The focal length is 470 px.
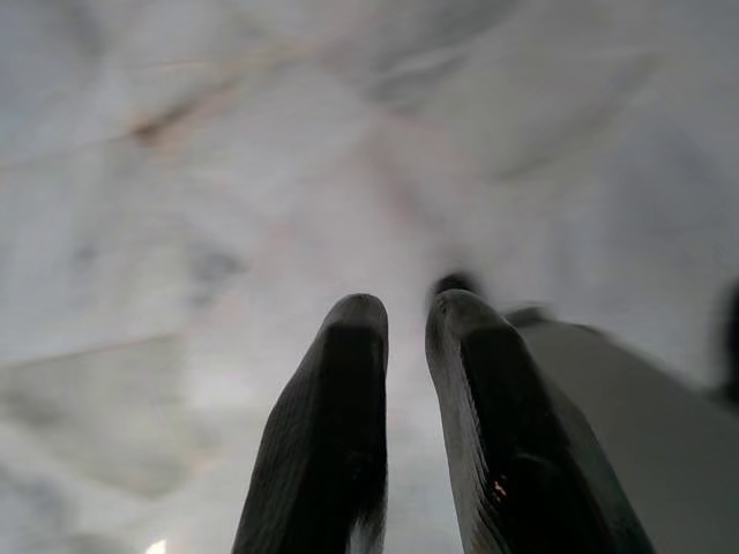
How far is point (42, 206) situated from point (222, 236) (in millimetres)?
335

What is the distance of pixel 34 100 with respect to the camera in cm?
78.6

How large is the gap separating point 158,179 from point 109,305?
0.223 m

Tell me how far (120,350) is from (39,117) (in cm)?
41.9

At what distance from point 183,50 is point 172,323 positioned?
1.432ft

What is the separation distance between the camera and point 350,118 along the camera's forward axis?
2.280 ft

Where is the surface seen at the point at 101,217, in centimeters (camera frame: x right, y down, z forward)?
(-44.6, -9.4, 76.4)

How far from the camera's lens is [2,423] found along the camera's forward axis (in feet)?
2.667

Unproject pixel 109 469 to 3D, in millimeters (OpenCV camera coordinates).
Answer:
(-440, 326, 775)

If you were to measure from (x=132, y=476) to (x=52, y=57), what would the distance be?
71.3cm

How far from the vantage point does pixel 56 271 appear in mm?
782

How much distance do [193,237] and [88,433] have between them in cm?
38.5

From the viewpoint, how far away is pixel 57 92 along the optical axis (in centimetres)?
77.9

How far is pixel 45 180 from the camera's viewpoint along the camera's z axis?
0.783 meters

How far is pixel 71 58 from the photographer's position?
77.3cm

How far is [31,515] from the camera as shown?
0.811 m

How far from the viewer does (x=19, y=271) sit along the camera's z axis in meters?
0.796

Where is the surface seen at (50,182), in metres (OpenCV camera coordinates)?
(-0.542, -0.155, 0.781)
